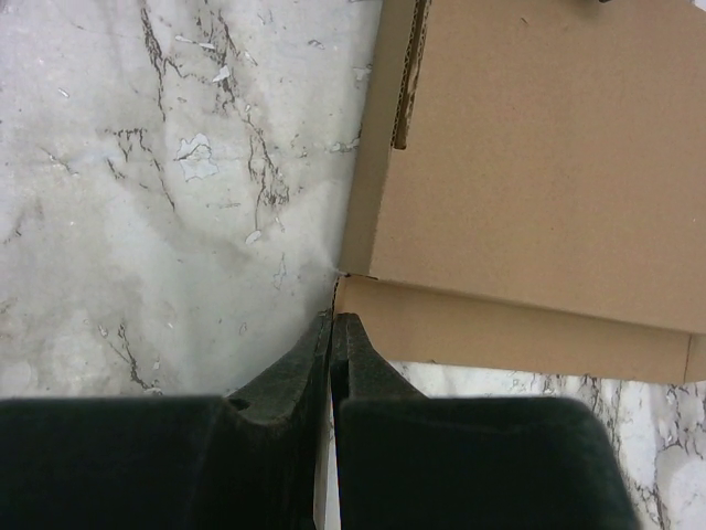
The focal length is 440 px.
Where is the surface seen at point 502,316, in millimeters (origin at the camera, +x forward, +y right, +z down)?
(179, 61, 20)

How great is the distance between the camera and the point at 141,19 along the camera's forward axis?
13.5 centimetres

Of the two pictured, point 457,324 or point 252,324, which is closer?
point 252,324

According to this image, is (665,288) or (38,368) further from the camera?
(665,288)

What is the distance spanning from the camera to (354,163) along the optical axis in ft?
0.53

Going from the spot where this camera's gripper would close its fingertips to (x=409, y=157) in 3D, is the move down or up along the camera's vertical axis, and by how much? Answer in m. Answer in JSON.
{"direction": "up", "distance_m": 0.053}

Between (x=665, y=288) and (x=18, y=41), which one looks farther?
(x=665, y=288)

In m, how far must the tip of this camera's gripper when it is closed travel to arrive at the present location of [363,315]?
0.02

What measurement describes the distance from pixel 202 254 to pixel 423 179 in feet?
0.25

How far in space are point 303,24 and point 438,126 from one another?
0.202 ft

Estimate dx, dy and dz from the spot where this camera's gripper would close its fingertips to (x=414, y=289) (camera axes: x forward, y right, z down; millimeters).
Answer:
(14, 29, -10)

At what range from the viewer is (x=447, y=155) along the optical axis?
5.52 inches

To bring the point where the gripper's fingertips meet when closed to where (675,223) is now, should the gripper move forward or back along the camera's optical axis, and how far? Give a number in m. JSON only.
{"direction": "forward", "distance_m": 0.025}

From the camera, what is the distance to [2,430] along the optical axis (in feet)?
0.11

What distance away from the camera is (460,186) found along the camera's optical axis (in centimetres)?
14.2

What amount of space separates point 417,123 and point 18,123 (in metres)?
0.12

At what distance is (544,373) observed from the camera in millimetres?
194

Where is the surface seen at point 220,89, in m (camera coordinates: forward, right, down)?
(0.144, -0.045, -0.059)

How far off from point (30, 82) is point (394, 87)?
4.29 inches

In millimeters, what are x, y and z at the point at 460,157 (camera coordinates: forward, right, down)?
(141, 34, -36)

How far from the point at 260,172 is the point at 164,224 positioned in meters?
0.04

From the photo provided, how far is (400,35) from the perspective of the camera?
5.62 inches

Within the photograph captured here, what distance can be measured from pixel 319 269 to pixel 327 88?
6.5 cm

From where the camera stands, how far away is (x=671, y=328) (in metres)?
0.18

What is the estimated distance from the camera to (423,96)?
0.450 feet
